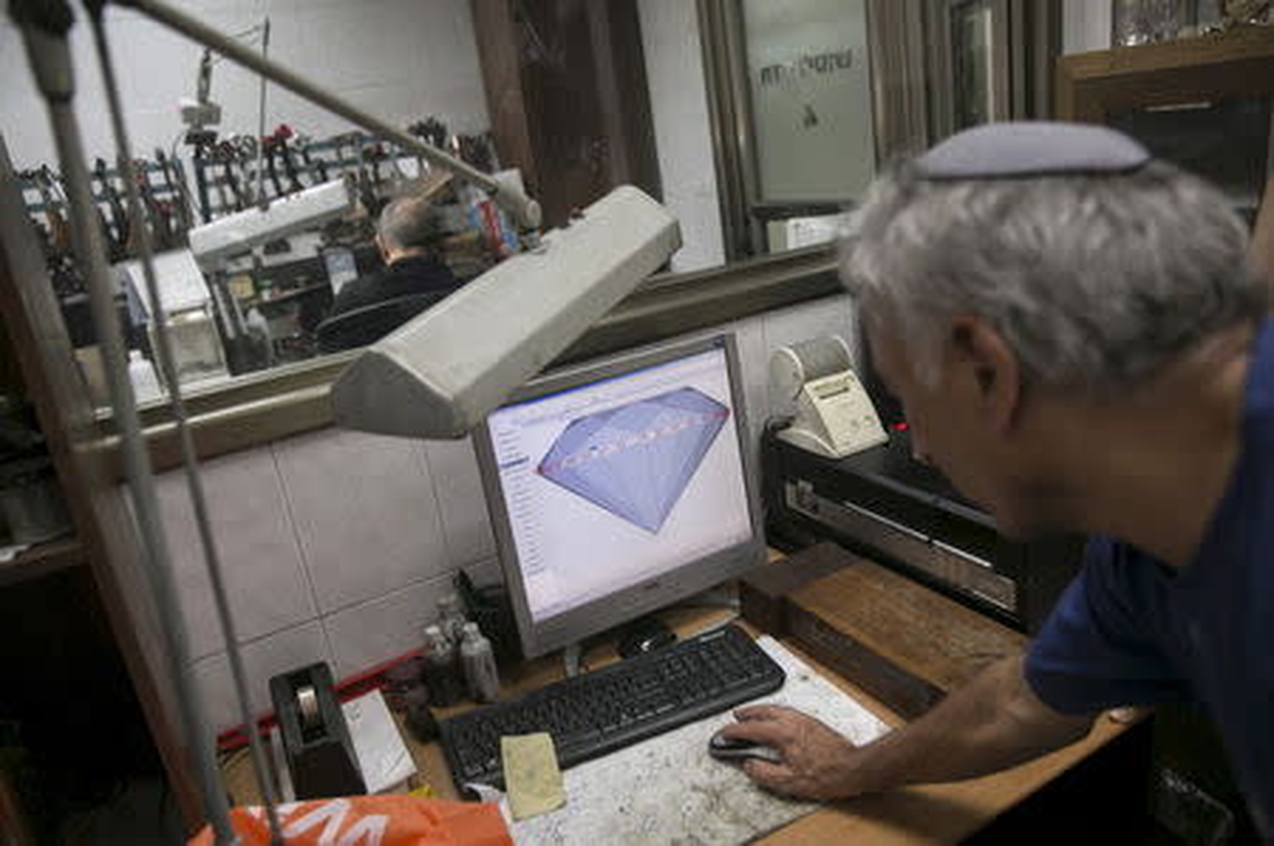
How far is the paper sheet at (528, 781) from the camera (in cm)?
112.4
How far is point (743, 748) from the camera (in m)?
1.120
